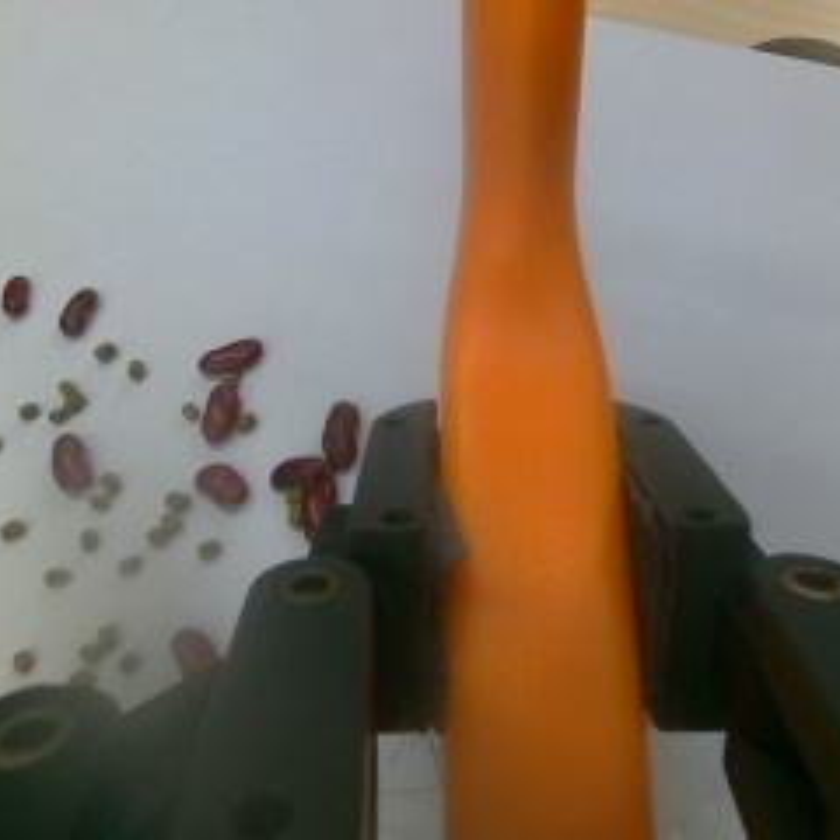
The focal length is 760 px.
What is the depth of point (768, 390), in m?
0.187
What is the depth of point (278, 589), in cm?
7.1
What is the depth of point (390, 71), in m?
0.262
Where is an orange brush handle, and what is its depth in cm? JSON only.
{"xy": [547, 750], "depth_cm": 7.3}
